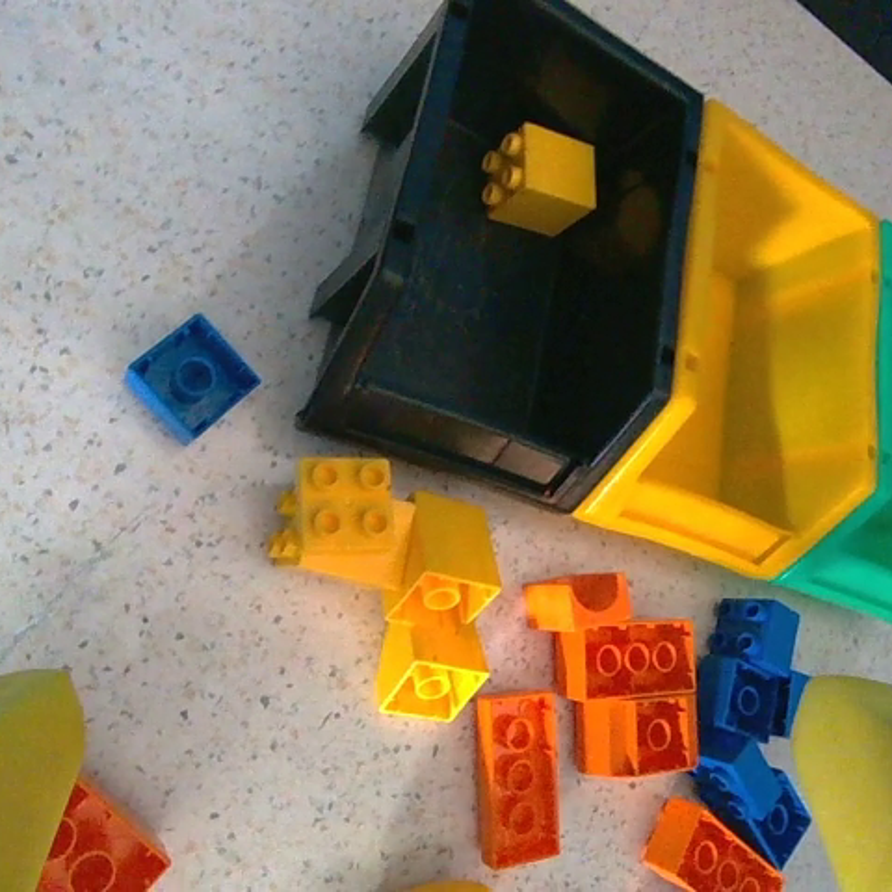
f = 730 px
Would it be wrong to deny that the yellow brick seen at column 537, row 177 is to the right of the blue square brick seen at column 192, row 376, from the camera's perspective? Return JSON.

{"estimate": "yes"}

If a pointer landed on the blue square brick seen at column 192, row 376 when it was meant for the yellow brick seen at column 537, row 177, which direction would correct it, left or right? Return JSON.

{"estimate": "right"}

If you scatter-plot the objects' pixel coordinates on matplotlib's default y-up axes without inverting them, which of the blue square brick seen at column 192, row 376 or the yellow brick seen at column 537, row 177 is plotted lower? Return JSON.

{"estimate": "the yellow brick"}

